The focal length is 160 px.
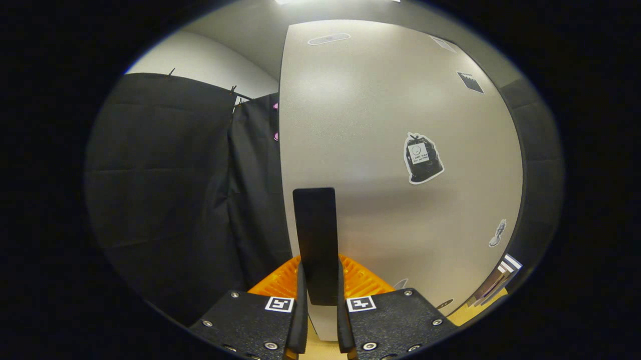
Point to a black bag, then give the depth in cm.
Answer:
(423, 158), 13.7 cm

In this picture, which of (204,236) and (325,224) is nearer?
(325,224)

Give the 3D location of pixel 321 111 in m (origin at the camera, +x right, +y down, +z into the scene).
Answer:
(-0.003, -0.085, 0.147)

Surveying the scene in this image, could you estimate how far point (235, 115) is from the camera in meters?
1.053

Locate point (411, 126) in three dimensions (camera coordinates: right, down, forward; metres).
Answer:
(0.087, -0.069, 0.136)

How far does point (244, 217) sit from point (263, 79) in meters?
1.978

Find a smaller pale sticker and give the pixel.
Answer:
(498, 234)

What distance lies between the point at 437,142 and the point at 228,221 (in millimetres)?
1072

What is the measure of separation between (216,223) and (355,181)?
38.55 inches

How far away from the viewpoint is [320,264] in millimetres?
122

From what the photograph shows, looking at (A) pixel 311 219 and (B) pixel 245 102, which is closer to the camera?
(A) pixel 311 219

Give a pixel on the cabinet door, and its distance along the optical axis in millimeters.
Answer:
[390, 124], 140 millimeters

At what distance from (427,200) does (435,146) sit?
63 millimetres

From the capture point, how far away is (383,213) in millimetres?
147

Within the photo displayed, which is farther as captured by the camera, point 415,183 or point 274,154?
point 274,154

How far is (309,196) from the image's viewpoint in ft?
0.392

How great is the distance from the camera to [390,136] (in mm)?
141

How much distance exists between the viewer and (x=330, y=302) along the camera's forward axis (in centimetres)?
12.4

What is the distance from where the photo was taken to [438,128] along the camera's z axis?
5.15 inches

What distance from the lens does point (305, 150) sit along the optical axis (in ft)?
0.490
